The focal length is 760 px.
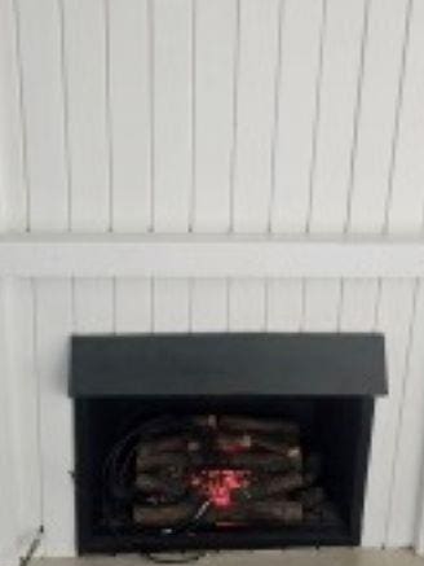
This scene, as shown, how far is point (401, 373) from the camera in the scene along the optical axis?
2166mm

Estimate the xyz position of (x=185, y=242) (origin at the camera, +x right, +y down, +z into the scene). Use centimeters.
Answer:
(-7, -10, 192)

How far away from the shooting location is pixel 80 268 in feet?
6.30

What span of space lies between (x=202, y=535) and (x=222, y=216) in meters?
0.97

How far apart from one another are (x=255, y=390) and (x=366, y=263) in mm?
453

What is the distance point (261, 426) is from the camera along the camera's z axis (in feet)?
7.55

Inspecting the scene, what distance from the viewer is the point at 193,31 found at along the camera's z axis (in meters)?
1.80

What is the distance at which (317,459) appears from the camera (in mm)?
2388

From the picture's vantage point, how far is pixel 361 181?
1970 mm

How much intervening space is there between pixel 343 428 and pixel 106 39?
4.27 ft

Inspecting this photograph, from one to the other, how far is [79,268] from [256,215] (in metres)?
0.48

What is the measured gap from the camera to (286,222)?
1.99 meters

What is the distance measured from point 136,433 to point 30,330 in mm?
460

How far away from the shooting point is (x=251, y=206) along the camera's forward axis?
198cm

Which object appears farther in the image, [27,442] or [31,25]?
[27,442]

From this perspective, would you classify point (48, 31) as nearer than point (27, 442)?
Yes

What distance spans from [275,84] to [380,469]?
1160 millimetres

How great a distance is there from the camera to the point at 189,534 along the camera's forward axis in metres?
2.28

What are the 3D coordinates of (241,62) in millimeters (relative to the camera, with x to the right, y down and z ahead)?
(71, -539, 1838)

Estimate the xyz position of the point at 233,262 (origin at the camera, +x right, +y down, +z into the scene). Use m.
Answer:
(0.06, -0.05, 1.94)
